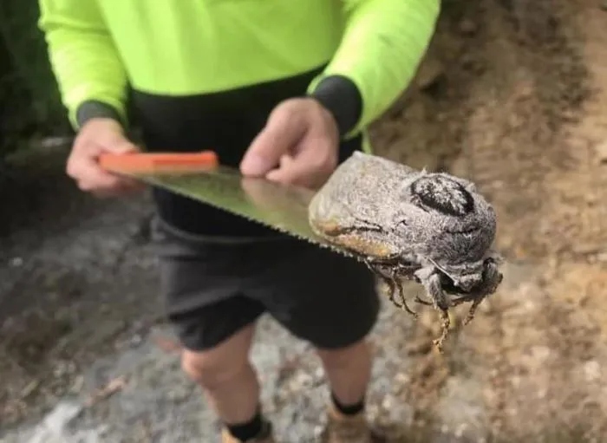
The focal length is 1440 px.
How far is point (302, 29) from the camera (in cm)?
212.0
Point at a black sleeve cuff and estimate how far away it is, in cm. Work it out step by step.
Pixel: (340, 100)
Opposite edges: (326, 77), (355, 126)
Size in pixels = sqrt((355 - 326)^2 + (126 - 77)^2) = 57 px
Physical size: about 7.9 cm
Depth = focal length * physical size / size in pixels = 1440 * 7.9 / 57 = 199.6 cm
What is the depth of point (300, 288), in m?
2.277
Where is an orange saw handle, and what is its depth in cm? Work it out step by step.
Pixel: (159, 162)
Opposite edges: (99, 163), (218, 160)
Size in pixels = sqrt((218 - 99)^2 + (163 - 160)^2) = 119 px
Physical size: about 16.4 cm
Depth = focal length * physical size / size in pixels = 1440 * 16.4 / 119 = 198.5 cm
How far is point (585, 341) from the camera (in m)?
2.770
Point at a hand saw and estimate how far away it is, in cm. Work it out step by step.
Pixel: (222, 189)
Opposite edges: (102, 154), (350, 255)
Size in pixels = sqrt((350 - 102)^2 + (255 - 154)^2) = 268 px
Physical size: about 35.7 cm
Depth = focal length * physical size / size in pixels = 1440 * 35.7 / 268 = 191.8 cm
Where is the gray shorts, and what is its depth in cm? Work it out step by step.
Pixel: (262, 289)
Opposite edges: (161, 275), (378, 304)
Size in pixels = sqrt((378 - 161)^2 + (304 - 275)^2) = 219 px
Physical size: about 35.0 cm
Depth = focal length * physical size / size in pixels = 1440 * 35.0 / 219 = 230.1 cm
